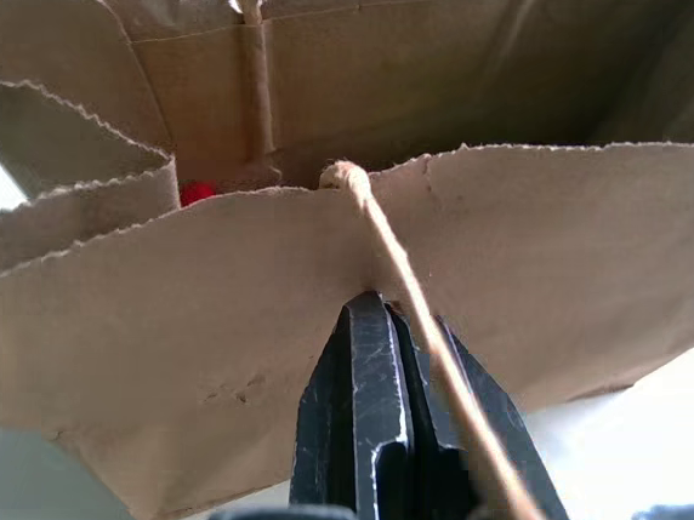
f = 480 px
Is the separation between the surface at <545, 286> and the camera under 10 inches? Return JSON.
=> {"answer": true}
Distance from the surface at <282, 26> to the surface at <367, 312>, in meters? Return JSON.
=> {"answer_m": 0.136}
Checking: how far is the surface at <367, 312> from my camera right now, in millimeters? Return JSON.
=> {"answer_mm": 89}
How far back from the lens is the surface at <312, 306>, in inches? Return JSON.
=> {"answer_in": 3.9}
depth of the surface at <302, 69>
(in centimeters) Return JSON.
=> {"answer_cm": 19.2}
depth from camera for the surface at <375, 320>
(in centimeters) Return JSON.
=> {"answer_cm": 8.6}
